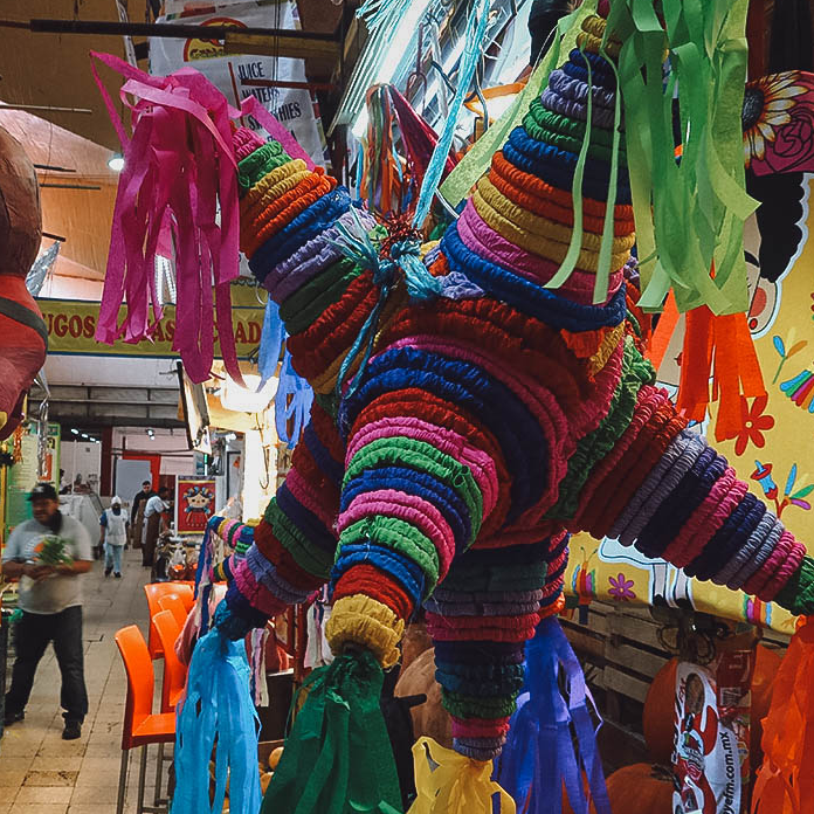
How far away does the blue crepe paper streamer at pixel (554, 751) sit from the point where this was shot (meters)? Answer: 1.414 meters
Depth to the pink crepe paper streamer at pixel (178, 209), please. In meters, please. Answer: 1.238 meters
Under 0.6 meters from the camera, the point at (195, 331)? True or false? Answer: false
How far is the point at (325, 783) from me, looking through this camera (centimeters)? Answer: 95.2 centimeters
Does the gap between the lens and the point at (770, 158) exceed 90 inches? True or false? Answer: false
